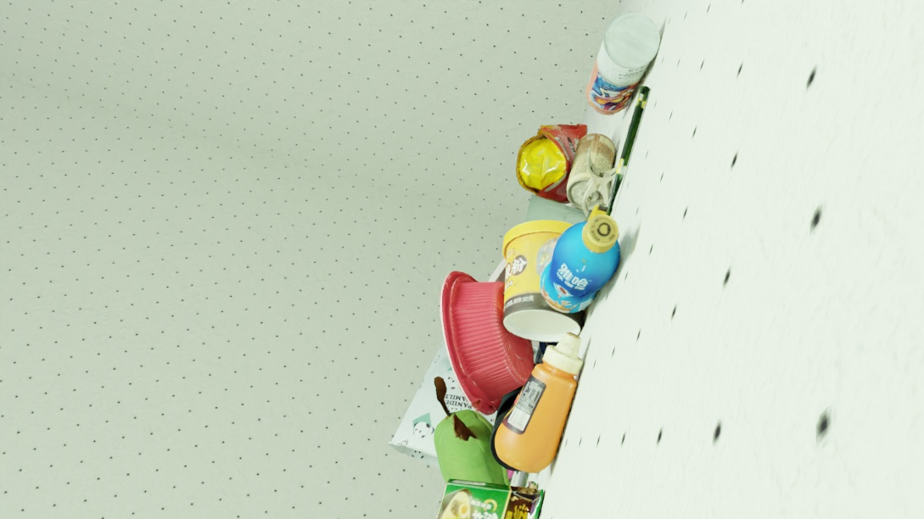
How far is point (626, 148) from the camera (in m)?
0.929
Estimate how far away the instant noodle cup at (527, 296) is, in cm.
94.2
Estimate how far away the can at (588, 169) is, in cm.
111.6
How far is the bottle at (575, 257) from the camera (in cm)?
77.8
